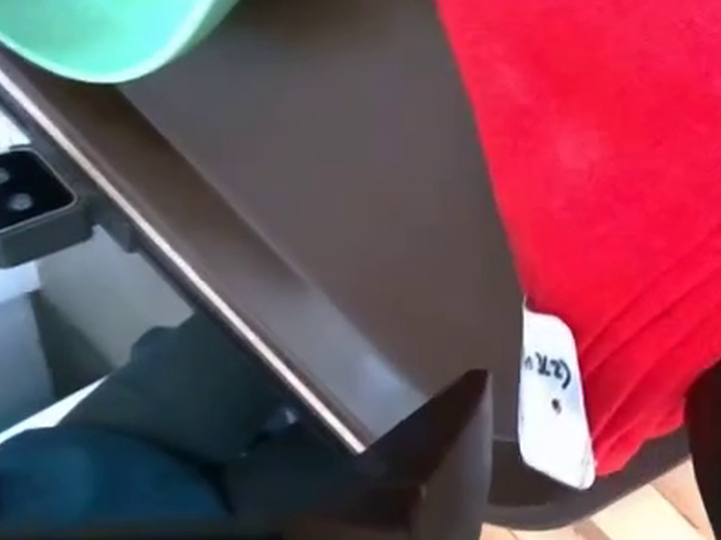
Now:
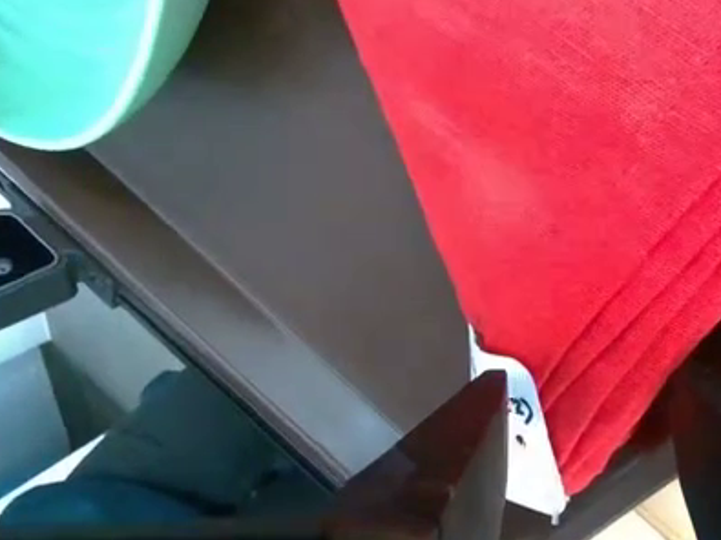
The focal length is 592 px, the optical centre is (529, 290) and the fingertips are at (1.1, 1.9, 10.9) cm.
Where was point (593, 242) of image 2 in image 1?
[659, 213]
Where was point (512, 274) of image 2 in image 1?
[571, 235]
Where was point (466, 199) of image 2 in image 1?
[535, 156]
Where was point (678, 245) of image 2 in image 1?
out of view
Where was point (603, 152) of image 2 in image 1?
[685, 125]
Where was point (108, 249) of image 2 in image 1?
[133, 192]
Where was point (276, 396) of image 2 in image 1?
[291, 352]
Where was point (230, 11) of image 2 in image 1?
out of view
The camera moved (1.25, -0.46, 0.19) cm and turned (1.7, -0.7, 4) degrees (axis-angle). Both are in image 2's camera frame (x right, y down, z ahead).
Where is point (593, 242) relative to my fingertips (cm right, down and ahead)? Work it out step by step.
Same point in image 1: (659, 213)
Lens distortion: small
With the camera's turn undone = (659, 213) rotated by (-1.7, 0.7, -4) degrees = (661, 221)
Parallax in x = 661 - 593 = 68 px
Pixels from centre = 661 - 529 = 132 px
Depth = (focal length × move right - pixels from centre × move ahead) / parallax = (592 × 1.25 - 132 × 0.19) / 68 = (740 - 25.08) / 68 = 714.92 / 68 = 10.5 cm
Right of the camera = (x - centre x) × depth / focal length = (593 - 529) × 10.5 / 592 = 1.1 cm
Down from the camera = (y - centre y) × depth / focal length = (242 - 290) × 10.5 / 592 = -0.9 cm
From the fingertips = (right, down, depth) - fingertips = (1.1, -0.9, 10.5) - (1.1, 1.9, 10.9) = (0.0, -2.8, -0.4) cm
Is that point where the fingertips would close? no
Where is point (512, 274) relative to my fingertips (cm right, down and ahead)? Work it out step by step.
Same point in image 1: (571, 235)
Lens distortion: small
With the camera's turn undone = (571, 235) rotated by (-1.7, 0.7, -4) degrees = (575, 250)
Parallax in x = 575 - 512 = 63 px
Pixels from centre = 575 - 529 = 46 px
Depth = (focal length × move right - pixels from centre × move ahead) / parallax = (592 × 1.25 - 46 × 0.19) / 63 = (740 - 8.74) / 63 = 731.26 / 63 = 11.6 cm
Right of the camera = (x - centre x) × depth / focal length = (512 - 529) × 11.6 / 592 = -0.3 cm
Down from the camera = (y - centre y) × depth / focal length = (274 - 290) × 11.6 / 592 = -0.3 cm
From the fingertips = (right, down, depth) - fingertips = (-0.3, -0.3, 11.6) - (1.1, 1.9, 10.9) = (-1.4, -2.2, 0.7) cm
Is that point where the fingertips would close? maybe
